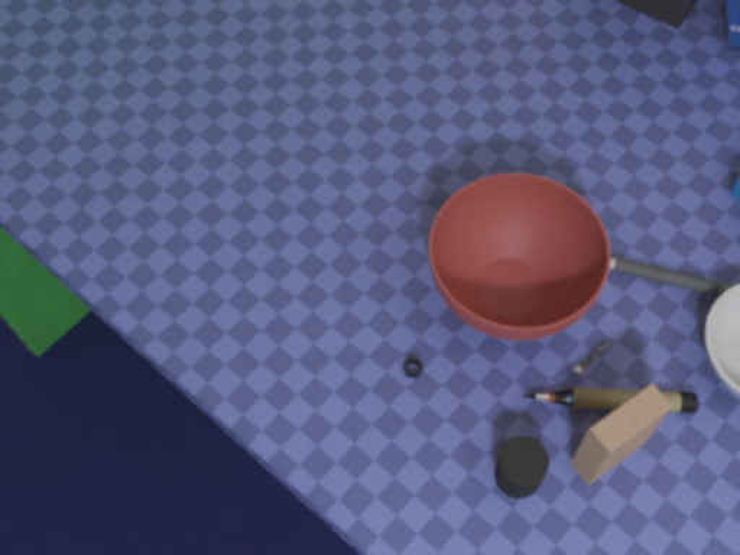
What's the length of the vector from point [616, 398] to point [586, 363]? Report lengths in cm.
3 cm
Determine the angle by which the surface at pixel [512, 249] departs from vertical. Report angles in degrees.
55 degrees
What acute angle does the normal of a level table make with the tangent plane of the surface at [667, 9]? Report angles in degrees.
0 degrees
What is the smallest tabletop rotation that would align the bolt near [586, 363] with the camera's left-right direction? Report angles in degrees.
43 degrees
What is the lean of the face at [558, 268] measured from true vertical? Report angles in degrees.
50 degrees
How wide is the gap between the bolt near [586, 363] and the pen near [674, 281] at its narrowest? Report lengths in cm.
6 cm
